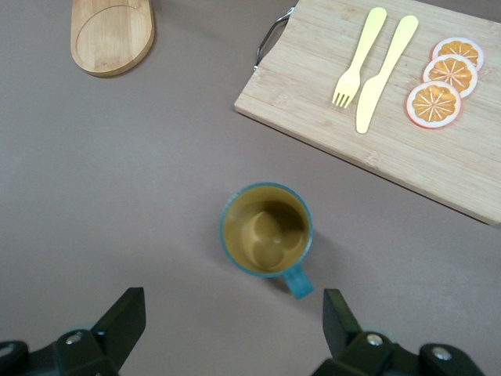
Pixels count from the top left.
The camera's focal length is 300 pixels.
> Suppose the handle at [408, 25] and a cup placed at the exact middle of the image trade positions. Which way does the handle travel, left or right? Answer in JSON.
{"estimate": "left"}
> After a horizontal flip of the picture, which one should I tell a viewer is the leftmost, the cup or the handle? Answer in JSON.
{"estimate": "the handle"}
